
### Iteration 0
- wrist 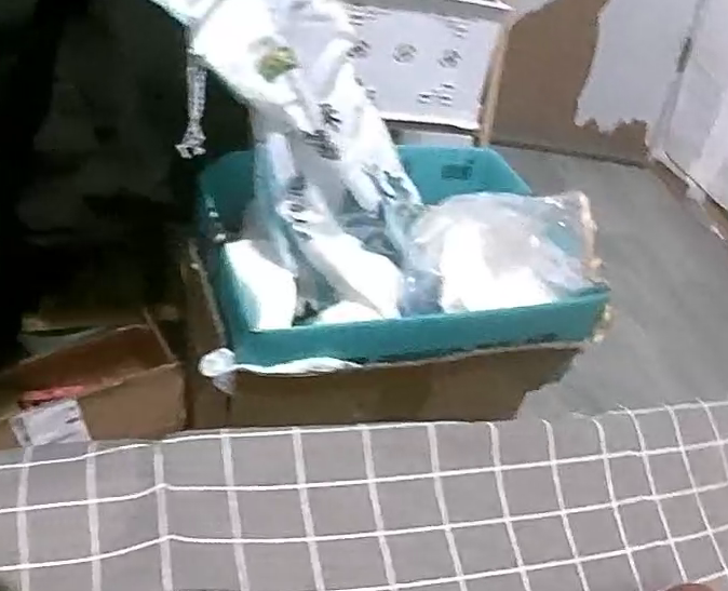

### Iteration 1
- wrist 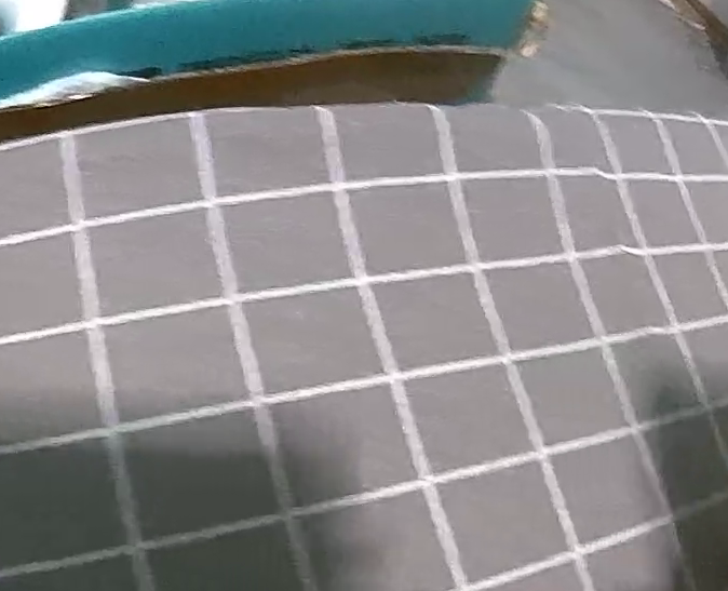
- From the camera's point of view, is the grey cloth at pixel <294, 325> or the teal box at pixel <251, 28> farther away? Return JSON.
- {"result": "teal box"}
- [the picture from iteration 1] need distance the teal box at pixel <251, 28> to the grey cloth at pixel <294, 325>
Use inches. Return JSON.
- {"result_in": 8.5}
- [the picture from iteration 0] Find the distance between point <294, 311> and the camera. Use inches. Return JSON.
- {"result_in": 23.1}
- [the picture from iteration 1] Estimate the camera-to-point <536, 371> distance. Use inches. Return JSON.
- {"result_in": 8.4}
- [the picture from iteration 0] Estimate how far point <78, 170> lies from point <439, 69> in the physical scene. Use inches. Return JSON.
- {"result_in": 16.5}
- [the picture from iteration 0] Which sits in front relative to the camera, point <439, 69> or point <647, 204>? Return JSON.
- {"result": "point <439, 69>"}
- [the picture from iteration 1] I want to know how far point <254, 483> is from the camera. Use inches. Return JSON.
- {"result_in": 6.6}
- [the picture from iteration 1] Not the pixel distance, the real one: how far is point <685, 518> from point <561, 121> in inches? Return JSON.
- {"result_in": 6.1}
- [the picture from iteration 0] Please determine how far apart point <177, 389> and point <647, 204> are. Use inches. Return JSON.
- {"result_in": 57.1}
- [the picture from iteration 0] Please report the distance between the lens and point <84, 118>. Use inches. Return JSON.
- {"result_in": 21.9}
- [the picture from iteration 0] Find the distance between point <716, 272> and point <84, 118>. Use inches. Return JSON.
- {"result_in": 58.3}
